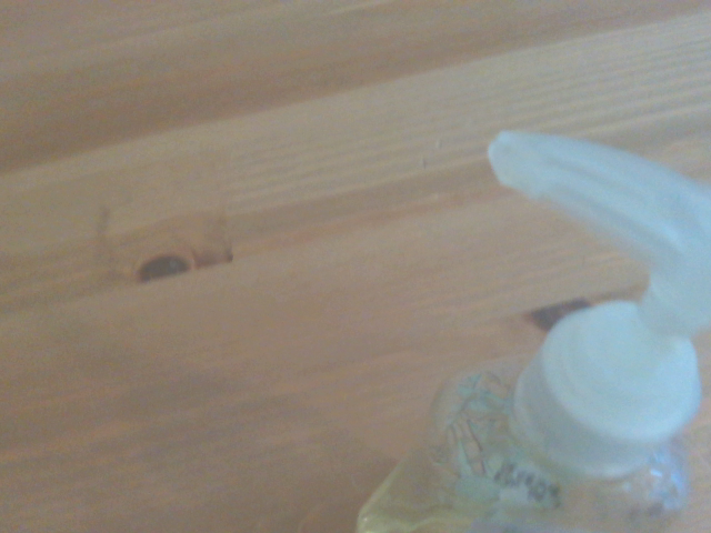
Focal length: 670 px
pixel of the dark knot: (x=166, y=264)
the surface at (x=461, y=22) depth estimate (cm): 29.7
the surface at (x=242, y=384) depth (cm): 26.0
